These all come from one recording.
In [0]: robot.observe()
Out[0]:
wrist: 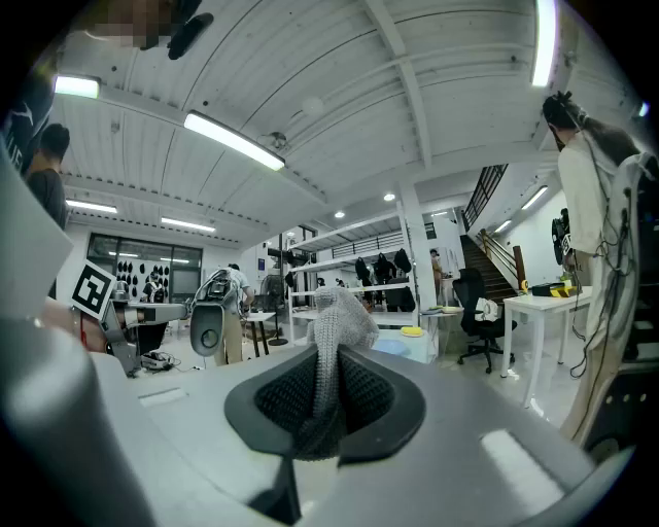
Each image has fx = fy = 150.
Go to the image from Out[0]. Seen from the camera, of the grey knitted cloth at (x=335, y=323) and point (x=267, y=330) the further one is point (x=267, y=330).
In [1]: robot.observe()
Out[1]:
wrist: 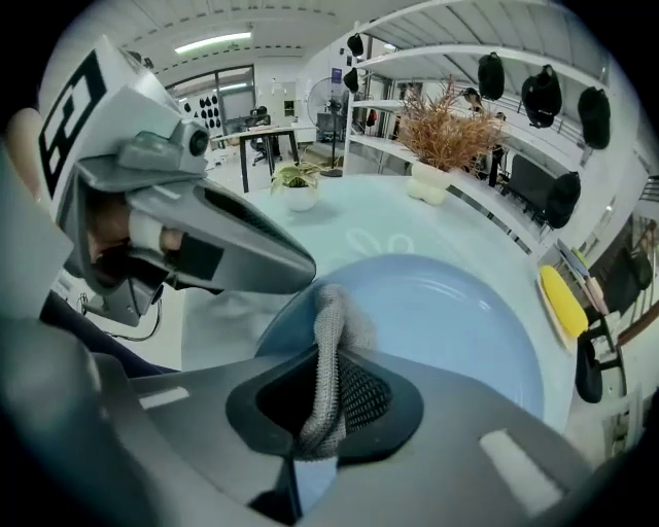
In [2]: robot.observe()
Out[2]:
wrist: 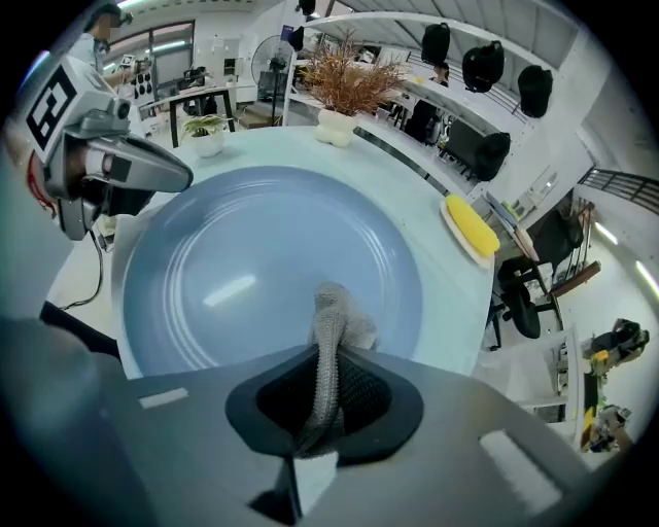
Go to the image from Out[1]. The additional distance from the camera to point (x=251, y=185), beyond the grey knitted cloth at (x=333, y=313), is 6.2 feet.
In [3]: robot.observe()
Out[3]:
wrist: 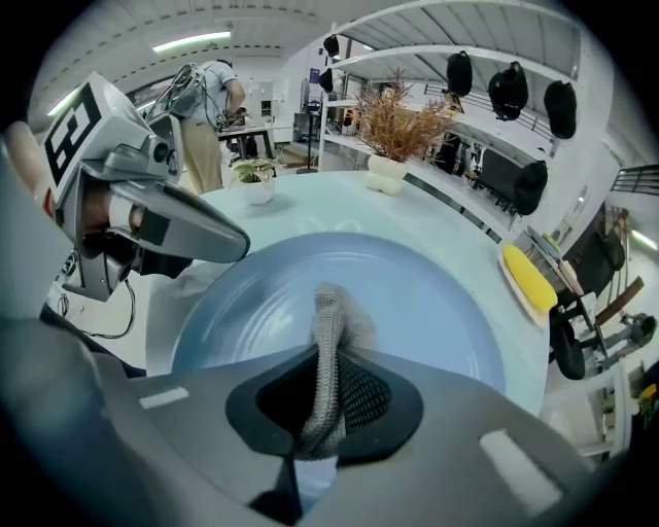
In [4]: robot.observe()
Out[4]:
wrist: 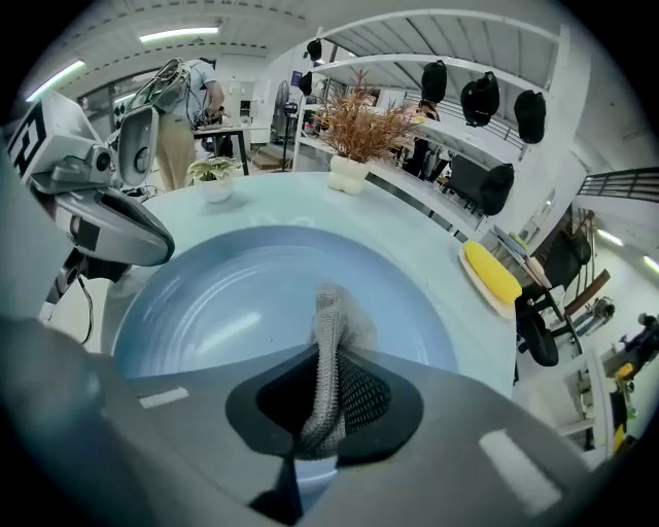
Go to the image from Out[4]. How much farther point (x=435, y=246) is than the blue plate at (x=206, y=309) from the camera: 0.6 feet.
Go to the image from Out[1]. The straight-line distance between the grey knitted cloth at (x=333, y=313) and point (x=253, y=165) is 12.1 feet.
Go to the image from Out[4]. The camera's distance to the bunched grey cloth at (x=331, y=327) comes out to 0.3 feet.
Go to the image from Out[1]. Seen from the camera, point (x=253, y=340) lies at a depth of 0.4 feet.
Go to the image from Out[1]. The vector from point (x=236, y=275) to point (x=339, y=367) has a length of 0.3 feet.
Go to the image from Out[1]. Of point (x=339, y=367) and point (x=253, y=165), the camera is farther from point (x=253, y=165).
